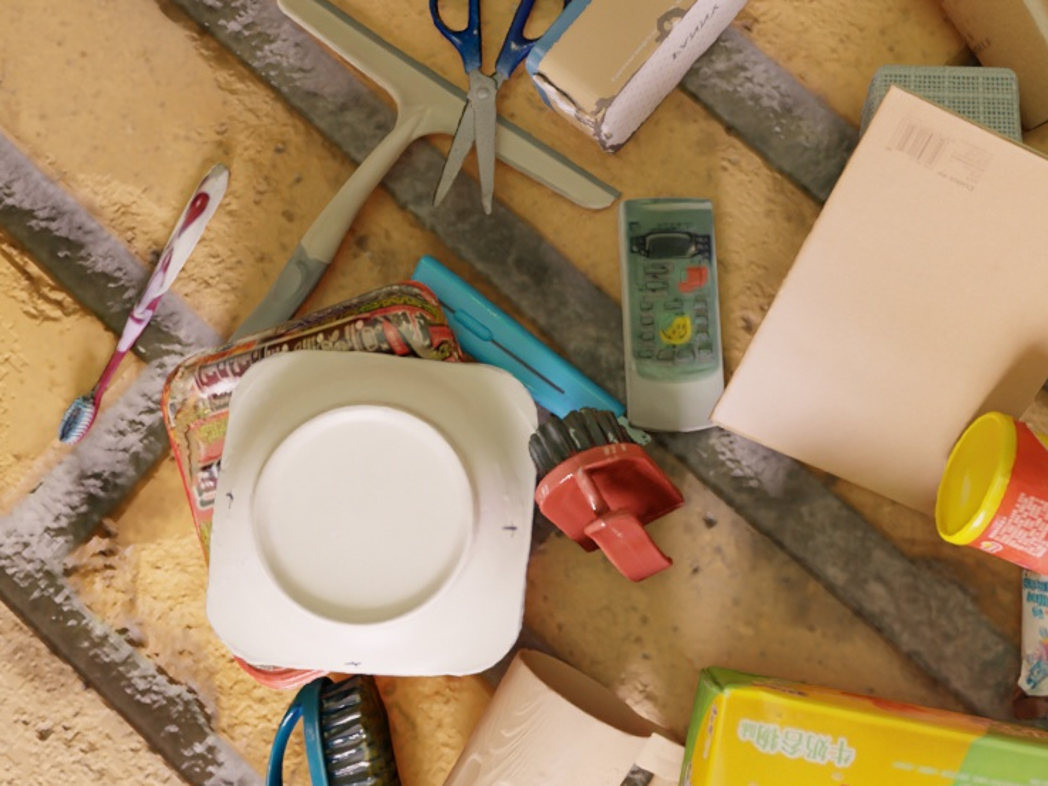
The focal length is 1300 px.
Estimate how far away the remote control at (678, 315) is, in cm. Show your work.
Edge pixels: (669, 198), (678, 433)
True span across the view ≈ 13.4 cm
Apparent span = √((678 − 669)² + (433 − 198)²) = 235 px
Depth = focal length × true span / apparent span = 1300 × 13.4 / 235 = 74.1 cm
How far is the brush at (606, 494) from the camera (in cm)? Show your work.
Edge pixels: (541, 423), (669, 566)
True span across the view ≈ 9.9 cm
Apparent span = √((669 − 541)² + (566 − 423)²) = 192 px
Depth = focal length × true span / apparent span = 1300 × 9.9 / 192 = 67.0 cm
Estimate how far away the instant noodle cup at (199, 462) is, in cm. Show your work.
Edge pixels: (214, 348), (315, 678)
True span across the view ≈ 18.9 cm
Apparent span = √((315 − 214)² + (678 − 348)²) = 345 px
Depth = focal length × true span / apparent span = 1300 × 18.9 / 345 = 71.2 cm
